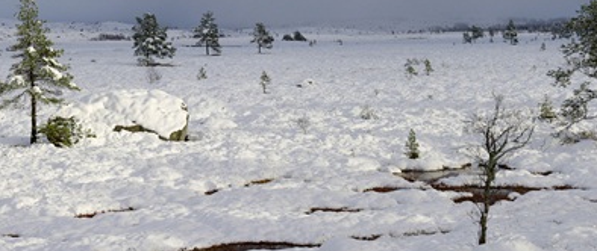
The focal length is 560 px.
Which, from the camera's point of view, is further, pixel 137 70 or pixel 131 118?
pixel 137 70

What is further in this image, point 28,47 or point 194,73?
point 194,73

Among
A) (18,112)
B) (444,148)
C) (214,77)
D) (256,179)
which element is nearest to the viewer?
(256,179)

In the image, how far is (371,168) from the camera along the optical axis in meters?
23.4

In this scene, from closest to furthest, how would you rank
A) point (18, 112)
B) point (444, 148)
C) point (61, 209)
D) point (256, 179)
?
point (61, 209), point (256, 179), point (444, 148), point (18, 112)

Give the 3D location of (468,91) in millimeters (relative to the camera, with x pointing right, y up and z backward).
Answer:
(12246, 2483, -41325)

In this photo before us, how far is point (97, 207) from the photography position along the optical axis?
18387 mm

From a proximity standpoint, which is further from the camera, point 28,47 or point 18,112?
point 18,112

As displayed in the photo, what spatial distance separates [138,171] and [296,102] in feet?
58.5

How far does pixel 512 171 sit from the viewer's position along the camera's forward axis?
22.3m

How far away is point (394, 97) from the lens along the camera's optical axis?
4003cm

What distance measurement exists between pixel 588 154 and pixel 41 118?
28343 millimetres

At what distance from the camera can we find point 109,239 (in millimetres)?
14954

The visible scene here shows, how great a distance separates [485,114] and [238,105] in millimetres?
15539

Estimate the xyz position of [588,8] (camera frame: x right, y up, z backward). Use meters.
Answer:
(12.27, 5.01, -24.61)

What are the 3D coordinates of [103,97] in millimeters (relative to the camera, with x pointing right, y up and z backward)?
(-10866, 1556, -30191)

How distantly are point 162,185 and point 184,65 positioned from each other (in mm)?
48036

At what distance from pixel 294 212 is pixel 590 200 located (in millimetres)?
9322

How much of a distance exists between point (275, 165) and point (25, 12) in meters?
13.9

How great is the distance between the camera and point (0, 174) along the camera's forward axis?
856 inches

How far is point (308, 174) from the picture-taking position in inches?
884

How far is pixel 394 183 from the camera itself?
21.1m

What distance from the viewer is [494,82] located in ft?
150
